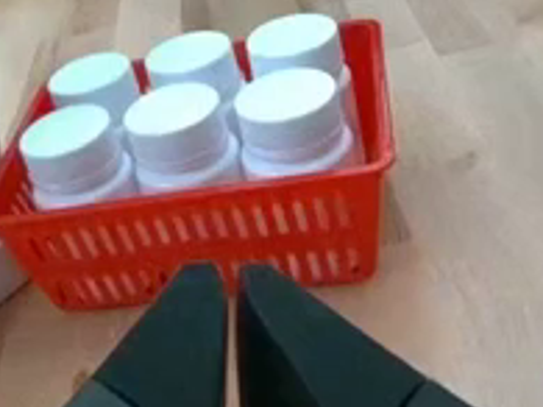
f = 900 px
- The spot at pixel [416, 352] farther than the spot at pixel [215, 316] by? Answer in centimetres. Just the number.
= 24.8
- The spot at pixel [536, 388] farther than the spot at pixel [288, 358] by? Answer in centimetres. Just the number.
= 24.1
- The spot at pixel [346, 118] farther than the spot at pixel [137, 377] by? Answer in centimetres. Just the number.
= 28.6
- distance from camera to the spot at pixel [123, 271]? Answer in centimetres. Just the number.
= 36.0
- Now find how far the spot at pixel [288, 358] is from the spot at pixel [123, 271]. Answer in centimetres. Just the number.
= 28.6
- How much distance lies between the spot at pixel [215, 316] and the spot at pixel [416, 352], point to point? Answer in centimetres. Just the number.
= 25.8
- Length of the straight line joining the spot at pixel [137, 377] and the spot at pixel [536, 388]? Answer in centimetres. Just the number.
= 27.1
